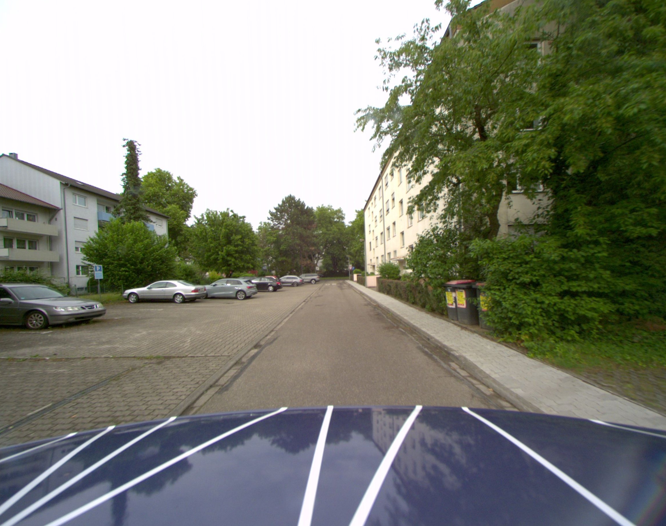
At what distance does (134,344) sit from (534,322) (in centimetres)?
884

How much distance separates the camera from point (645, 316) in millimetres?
4897

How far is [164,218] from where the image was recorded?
46.0m

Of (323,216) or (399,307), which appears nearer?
(399,307)

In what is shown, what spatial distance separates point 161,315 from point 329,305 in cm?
773

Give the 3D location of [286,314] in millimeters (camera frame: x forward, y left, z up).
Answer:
(10872, 1970, -2161)

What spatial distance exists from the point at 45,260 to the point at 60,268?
218 centimetres

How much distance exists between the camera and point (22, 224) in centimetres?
2486

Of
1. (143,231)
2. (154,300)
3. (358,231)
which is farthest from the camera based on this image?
(358,231)

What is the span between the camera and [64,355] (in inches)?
228

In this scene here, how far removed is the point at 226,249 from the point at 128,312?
18.8m

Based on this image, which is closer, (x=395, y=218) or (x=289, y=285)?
(x=395, y=218)

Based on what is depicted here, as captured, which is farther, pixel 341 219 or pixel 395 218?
pixel 341 219

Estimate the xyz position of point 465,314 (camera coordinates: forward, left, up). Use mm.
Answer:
(6205, -3146, -1240)

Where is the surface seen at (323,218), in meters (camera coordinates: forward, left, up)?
(67.57, 2.37, 11.30)

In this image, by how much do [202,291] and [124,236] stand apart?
22.2 feet

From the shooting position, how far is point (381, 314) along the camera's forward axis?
10293 mm

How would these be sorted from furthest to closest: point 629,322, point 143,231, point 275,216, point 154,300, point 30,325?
point 275,216, point 143,231, point 154,300, point 30,325, point 629,322

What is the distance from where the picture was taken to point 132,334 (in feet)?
25.4

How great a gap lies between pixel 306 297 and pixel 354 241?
47.3 m

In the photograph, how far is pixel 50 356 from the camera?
570 cm

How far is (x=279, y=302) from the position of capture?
15.6 metres

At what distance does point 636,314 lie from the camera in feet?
14.2
